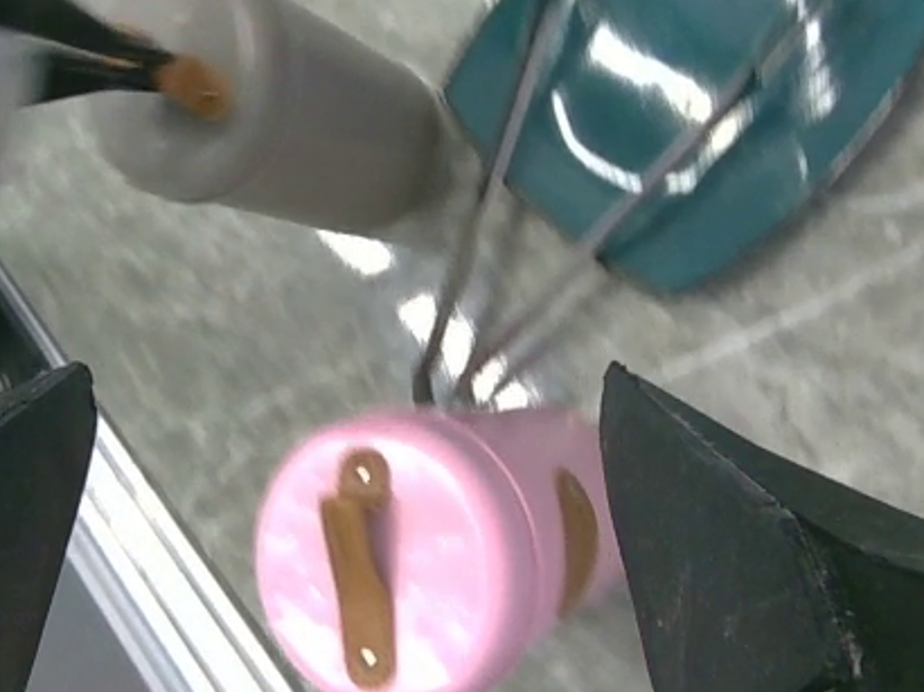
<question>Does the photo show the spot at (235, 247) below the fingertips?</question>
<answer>No.</answer>
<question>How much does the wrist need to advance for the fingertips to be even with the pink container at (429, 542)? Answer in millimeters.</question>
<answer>42</answer>
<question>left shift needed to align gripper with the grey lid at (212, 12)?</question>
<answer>Yes.</answer>
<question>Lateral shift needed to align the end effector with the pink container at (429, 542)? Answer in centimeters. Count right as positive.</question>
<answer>2.4</answer>
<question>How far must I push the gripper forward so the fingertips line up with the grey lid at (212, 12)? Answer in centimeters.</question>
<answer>23.3</answer>
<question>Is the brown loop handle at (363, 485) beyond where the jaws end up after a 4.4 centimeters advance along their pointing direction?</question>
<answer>Yes.</answer>
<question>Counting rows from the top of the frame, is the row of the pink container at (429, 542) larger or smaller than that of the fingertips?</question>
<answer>Larger.</answer>
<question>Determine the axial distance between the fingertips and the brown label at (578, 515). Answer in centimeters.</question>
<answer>6.7</answer>
